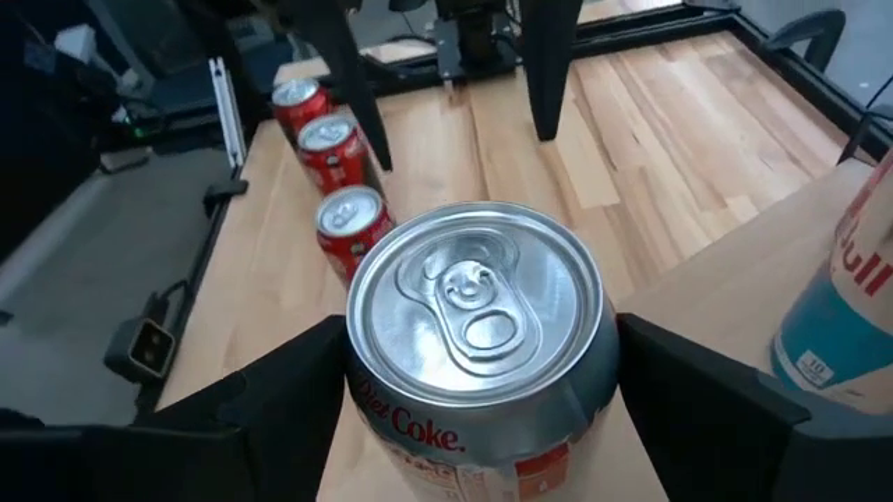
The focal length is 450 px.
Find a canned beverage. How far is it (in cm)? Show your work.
Pixel: (482, 374)
Opposite edges: (353, 352), (617, 352)
Apparent span = 617 - 353 = 264 px
Physical span ≈ 5.3 cm
Distance = focal length · physical span / apparent span = 450 · 5.3 / 264 = 9.0 cm
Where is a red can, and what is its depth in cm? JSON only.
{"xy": [332, 152], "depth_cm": 42.2}
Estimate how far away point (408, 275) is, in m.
0.101
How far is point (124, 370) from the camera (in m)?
0.396
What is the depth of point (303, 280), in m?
0.482
